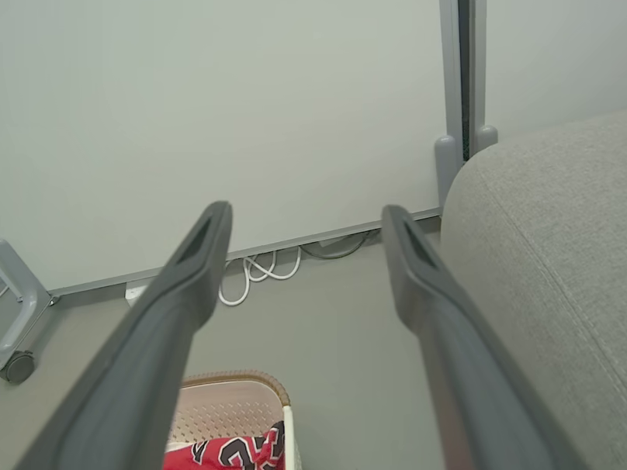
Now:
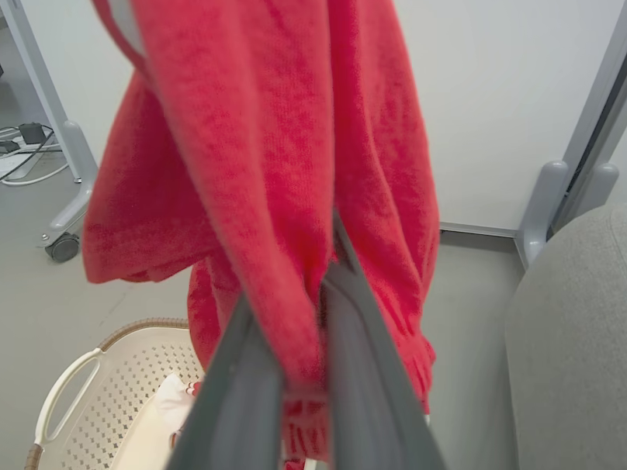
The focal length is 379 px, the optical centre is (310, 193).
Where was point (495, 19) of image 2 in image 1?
[344, 37]
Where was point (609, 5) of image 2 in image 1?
[428, 0]
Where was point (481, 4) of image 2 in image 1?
[328, 28]
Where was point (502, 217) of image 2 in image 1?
[420, 200]
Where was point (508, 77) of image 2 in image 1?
[374, 80]
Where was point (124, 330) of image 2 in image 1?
hidden
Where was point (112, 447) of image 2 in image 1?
out of view
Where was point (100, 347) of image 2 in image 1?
hidden
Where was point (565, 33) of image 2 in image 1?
[404, 32]
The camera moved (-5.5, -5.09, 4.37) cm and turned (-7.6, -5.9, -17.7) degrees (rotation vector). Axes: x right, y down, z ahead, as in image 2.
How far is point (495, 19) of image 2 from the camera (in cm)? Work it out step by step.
Same point in image 1: (344, 37)
Lens distortion: small
Without the rotation = (344, 37) rotated by (7.6, 5.9, 17.7) degrees = (445, -3)
Disparity in x = 445 - 495 = -50 px
Pixels from centre = 445 - 310 = 135 px
Depth = (focal length · move right - pixels from centre · move ahead) / disparity = (379 · (-5.5) - 135 · 4.37) / (-50) = (-2084.5 - 589.95) / (-50) = -2674.45 / (-50) = 53.5 cm
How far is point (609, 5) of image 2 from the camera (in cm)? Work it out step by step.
Same point in image 1: (428, 0)
Lens distortion: too large to triangulate
Estimated depth ≈ 48.2 cm
